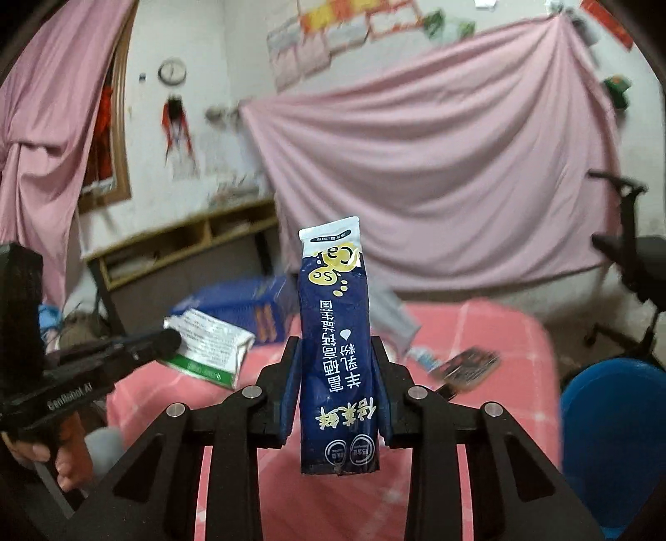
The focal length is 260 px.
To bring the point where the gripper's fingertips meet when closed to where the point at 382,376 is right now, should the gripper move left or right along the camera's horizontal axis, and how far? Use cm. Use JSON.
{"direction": "right", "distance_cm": 1.8}

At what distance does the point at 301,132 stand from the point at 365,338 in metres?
1.28

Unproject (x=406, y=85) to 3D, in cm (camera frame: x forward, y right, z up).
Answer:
(80.2, 31.0, 79.2)

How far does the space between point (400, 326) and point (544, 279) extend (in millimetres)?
1013

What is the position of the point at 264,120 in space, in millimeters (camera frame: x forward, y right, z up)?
(1207, -371, 882)

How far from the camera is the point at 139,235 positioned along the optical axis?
0.80m

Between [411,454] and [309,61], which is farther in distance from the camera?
[309,61]

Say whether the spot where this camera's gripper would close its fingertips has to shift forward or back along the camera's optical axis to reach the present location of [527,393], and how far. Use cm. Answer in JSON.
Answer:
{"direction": "forward", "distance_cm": 4.1}

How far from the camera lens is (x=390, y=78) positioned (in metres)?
0.82

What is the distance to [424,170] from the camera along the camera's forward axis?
91.4 centimetres

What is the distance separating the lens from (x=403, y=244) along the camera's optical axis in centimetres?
107.7

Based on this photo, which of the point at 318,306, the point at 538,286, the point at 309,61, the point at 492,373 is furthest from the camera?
the point at 309,61

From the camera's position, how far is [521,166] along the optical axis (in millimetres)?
706

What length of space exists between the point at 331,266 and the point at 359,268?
0.01 meters

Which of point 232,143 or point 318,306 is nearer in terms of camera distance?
point 318,306

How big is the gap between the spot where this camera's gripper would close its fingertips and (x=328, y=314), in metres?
0.03

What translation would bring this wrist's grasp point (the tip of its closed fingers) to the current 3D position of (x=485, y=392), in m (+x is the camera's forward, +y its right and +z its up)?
(0.063, 0.145, -0.072)

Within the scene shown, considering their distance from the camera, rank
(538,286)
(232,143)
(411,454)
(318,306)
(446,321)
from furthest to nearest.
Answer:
(232,143) → (538,286) → (446,321) → (411,454) → (318,306)

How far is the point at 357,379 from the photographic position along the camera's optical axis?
9.3 cm

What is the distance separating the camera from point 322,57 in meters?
0.95

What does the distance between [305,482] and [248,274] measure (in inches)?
62.21

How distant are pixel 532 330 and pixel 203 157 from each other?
164.6 cm

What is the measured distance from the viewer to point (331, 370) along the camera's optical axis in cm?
9.6

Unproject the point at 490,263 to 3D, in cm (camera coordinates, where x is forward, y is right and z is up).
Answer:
(90.8, 66.2, 6.0)

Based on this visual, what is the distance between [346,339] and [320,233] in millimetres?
61

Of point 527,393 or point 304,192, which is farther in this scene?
point 304,192

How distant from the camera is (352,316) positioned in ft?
0.34
